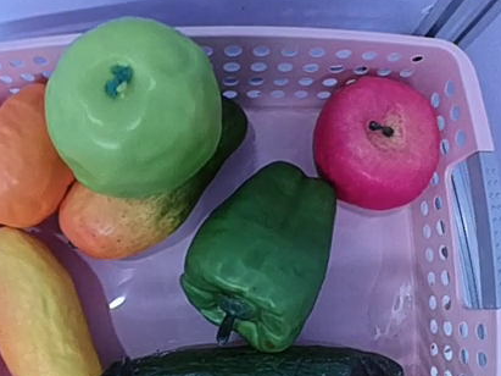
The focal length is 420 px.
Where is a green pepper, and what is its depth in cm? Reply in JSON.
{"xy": [256, 259], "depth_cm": 18.3}
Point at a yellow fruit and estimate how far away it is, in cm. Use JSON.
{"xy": [29, 293], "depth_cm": 18.2}
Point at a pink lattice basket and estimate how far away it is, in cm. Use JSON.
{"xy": [417, 285], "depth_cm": 24.4}
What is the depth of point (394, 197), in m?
0.203
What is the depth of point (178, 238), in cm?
24.5
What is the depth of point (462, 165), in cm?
20.1
